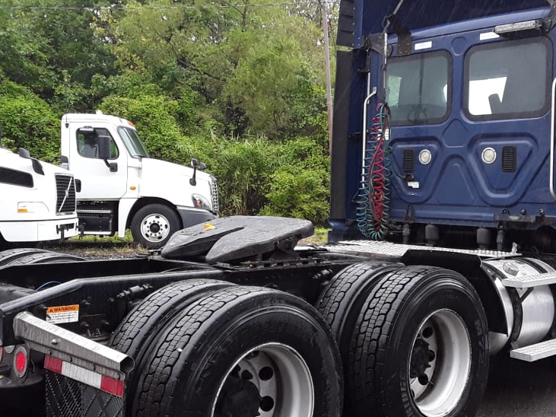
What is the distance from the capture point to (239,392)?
2.87 metres

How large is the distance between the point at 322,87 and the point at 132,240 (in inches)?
380

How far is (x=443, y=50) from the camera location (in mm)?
5395

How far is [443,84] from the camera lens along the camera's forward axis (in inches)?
213

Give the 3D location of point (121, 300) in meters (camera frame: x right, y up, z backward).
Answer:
(-0.69, -0.41, -3.18)

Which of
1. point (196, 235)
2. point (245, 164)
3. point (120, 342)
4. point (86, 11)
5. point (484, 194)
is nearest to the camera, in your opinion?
point (120, 342)

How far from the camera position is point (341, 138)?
5.89m

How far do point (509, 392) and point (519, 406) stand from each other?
0.30m

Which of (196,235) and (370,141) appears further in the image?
(370,141)

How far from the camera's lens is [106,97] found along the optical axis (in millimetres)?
20593

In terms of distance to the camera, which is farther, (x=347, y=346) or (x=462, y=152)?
(x=462, y=152)

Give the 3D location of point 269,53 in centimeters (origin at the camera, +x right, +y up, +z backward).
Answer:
(-24, 447, -2024)

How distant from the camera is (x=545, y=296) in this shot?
4548 millimetres

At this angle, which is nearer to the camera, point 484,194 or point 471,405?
point 471,405

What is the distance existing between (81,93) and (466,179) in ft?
63.8

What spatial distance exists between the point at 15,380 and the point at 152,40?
67.0 ft

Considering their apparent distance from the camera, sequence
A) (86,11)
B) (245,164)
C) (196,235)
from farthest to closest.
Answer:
(86,11), (245,164), (196,235)

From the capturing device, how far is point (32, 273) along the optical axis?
12.4ft

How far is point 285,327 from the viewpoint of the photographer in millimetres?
2904

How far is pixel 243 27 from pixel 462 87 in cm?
1759

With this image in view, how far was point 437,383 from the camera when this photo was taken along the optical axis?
3.83 m

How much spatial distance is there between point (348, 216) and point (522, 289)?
1.92 meters

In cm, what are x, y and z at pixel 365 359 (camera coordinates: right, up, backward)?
(42, -73, -341)
